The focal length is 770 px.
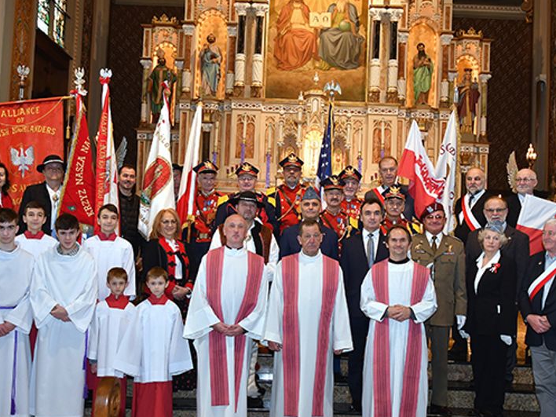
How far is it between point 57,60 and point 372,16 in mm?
6129

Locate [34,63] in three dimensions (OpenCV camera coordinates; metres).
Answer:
(-4.14, -2.47, 13.38)

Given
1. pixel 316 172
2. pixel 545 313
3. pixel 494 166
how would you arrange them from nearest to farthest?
pixel 545 313
pixel 316 172
pixel 494 166

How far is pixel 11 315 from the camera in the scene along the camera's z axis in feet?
19.0

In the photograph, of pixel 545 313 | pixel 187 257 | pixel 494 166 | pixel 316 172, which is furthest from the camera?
pixel 494 166

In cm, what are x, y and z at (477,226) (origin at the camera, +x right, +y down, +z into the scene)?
(184, 17, 706)

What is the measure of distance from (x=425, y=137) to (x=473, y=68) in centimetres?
188

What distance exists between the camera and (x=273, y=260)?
270 inches

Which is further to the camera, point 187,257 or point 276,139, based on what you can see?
point 276,139

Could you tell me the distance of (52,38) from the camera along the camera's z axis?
14.7m

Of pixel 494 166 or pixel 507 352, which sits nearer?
pixel 507 352

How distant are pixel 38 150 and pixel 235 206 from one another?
2.06m

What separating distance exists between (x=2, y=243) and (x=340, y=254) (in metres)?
2.75

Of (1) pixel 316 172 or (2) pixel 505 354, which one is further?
(1) pixel 316 172

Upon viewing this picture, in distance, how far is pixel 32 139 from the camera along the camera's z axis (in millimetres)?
7481

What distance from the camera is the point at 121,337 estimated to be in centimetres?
582

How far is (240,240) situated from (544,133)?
12113 millimetres

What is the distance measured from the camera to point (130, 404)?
660 centimetres

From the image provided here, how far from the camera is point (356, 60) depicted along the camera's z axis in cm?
1547

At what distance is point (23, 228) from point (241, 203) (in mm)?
2111

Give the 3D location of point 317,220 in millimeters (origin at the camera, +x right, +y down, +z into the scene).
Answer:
(340, 101, 6598)

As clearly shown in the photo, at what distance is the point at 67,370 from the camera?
19.0ft

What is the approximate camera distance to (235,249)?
5.89m
